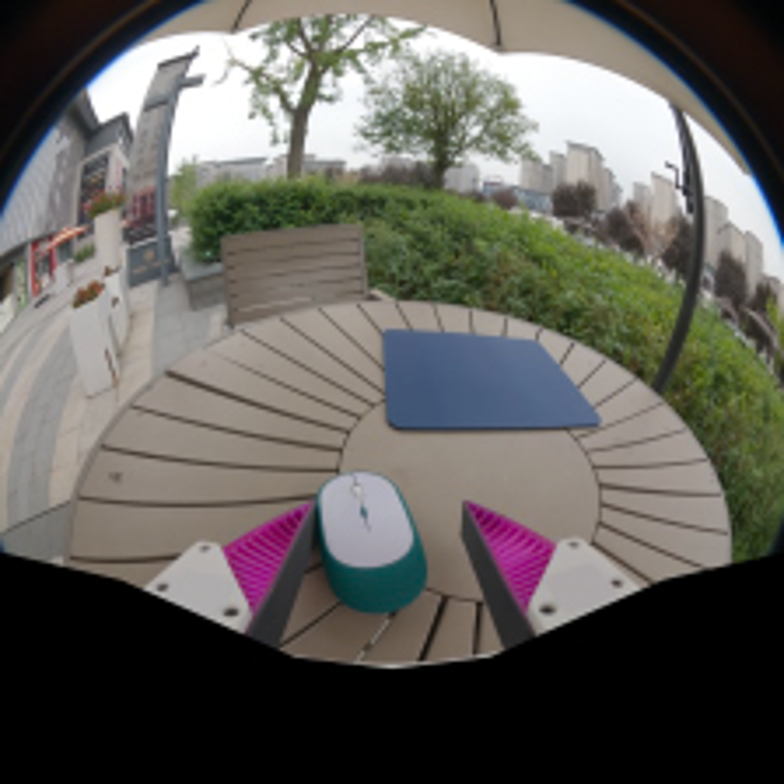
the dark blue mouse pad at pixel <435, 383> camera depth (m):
0.34
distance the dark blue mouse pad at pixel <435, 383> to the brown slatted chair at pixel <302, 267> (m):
0.72
